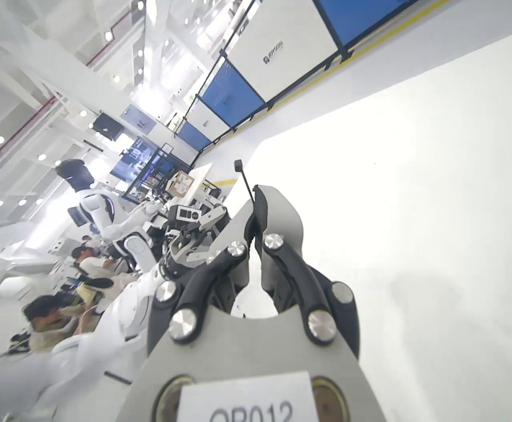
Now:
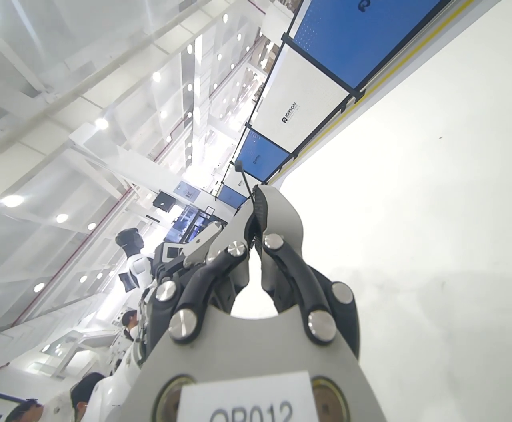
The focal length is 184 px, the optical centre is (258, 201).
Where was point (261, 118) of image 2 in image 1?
[240, 48]
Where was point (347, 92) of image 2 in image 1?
[336, 48]
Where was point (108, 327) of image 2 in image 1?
[43, 255]
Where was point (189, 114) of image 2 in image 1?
[140, 4]
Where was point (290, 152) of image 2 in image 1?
[265, 100]
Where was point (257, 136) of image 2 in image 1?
[232, 71]
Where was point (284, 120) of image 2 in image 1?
[265, 59]
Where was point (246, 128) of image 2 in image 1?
[221, 56]
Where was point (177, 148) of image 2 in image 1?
[122, 54]
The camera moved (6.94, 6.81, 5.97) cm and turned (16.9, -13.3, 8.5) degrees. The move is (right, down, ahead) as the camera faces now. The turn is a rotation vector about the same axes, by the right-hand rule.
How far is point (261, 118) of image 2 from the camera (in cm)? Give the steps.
Match in image 1: (240, 48)
Lens distortion: small
Without the rotation = (240, 48) rotated by (-16.9, 13.3, -8.5) degrees = (267, 125)
Shift in y = 125 - 118 = 7 px, too small to triangulate
Estimated depth ≈ 285.7 cm
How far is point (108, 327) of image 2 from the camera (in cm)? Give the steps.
Match in image 1: (43, 255)
Lens distortion: too large to triangulate
Estimated depth ≈ 533.8 cm
